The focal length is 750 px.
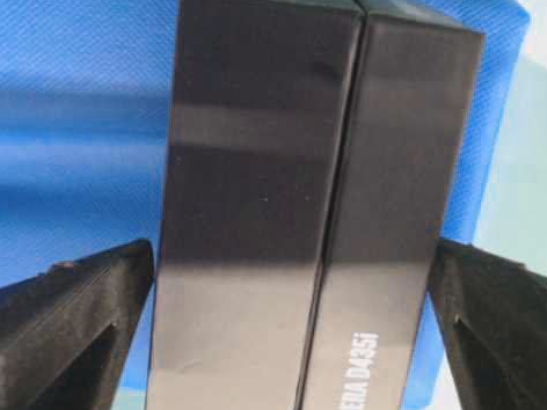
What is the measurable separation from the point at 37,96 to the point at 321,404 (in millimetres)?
125

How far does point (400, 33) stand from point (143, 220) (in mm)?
129

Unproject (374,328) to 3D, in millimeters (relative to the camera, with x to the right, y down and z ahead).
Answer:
(20, 25, 150)

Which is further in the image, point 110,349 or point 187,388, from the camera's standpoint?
point 187,388

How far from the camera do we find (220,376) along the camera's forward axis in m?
0.153

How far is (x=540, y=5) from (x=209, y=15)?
139 mm

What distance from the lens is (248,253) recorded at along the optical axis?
0.465 feet

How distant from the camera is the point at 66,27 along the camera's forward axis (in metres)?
0.212

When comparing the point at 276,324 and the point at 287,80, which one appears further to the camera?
the point at 276,324

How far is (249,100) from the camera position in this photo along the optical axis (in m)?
0.129

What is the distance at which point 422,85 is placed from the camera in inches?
5.13

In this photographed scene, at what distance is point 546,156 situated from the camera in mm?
253

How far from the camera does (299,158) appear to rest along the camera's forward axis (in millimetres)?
134

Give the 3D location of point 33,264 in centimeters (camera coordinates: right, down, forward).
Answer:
(-7.6, 1.9, 23.9)

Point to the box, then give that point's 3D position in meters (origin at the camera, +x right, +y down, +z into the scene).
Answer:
[301, 233], at (0.005, 0.005, 0.140)

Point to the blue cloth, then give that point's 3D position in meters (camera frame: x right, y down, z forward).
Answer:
(30, 94), at (-0.070, -0.032, 0.220)

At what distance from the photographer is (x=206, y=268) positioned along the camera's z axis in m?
0.143

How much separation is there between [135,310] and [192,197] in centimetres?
2.7

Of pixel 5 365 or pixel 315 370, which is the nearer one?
pixel 5 365
